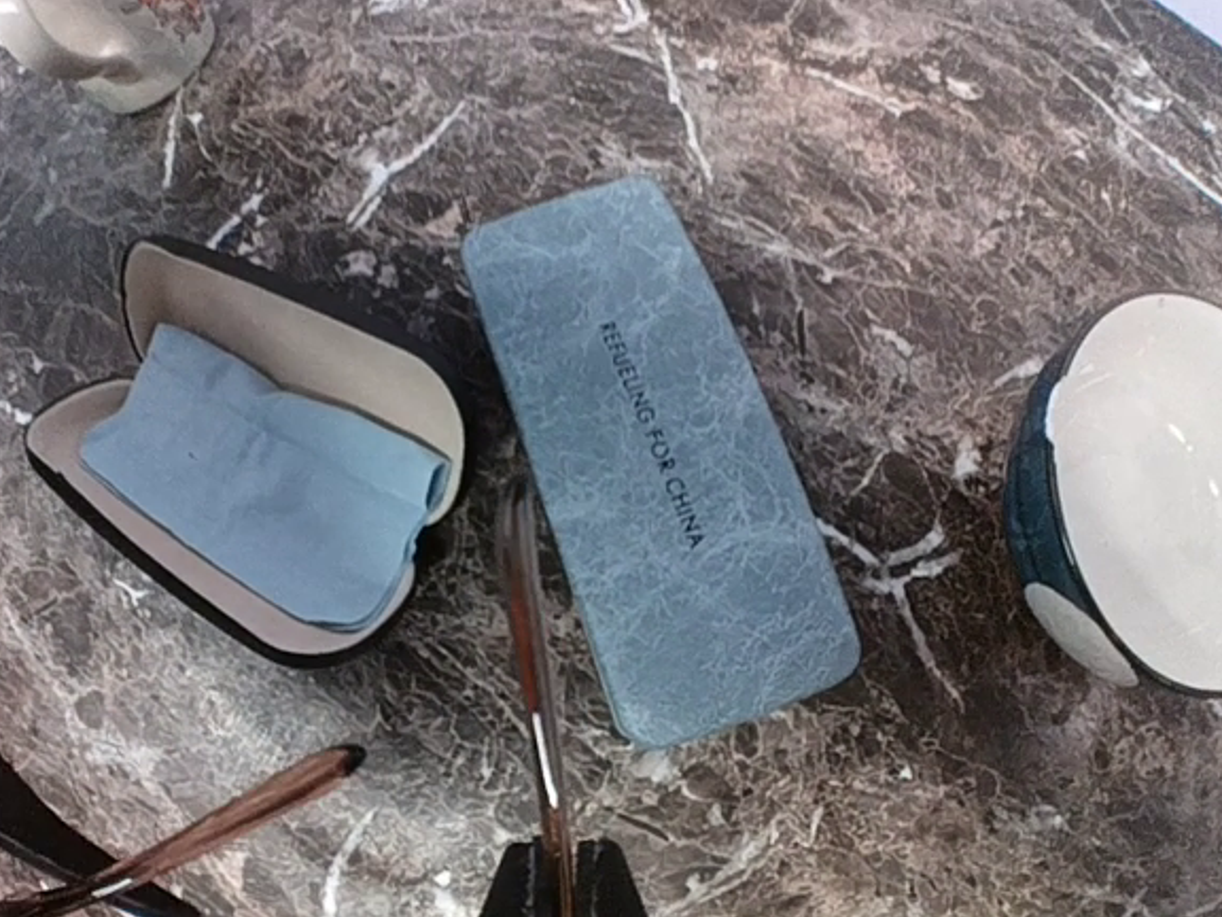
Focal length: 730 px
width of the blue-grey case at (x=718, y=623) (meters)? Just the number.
0.065
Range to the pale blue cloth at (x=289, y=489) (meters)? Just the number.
0.224
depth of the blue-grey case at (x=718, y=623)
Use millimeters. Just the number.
178
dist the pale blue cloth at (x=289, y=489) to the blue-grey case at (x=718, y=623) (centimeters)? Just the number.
13.9
